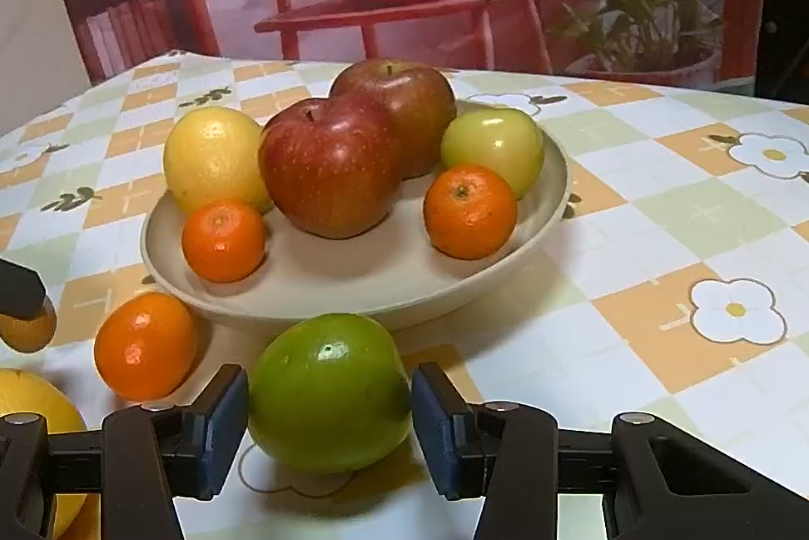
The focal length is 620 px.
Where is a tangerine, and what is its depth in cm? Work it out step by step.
Position in the image: (467, 202)
Endpoints: (423, 212), (517, 212)
Apparent span = 517 - 423 = 94 px
Actual span ≈ 3.7 cm
Depth = focal length * actual span / apparent span = 620 * 3.7 / 94 = 24.4 cm
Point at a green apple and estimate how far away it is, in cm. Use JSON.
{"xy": [328, 389], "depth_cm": 13.7}
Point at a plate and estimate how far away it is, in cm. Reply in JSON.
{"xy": [384, 273], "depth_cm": 25.4}
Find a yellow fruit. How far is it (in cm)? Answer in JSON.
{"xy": [213, 142], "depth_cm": 28.2}
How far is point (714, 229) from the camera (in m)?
0.235
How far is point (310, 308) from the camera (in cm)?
24.2
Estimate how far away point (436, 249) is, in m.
0.252
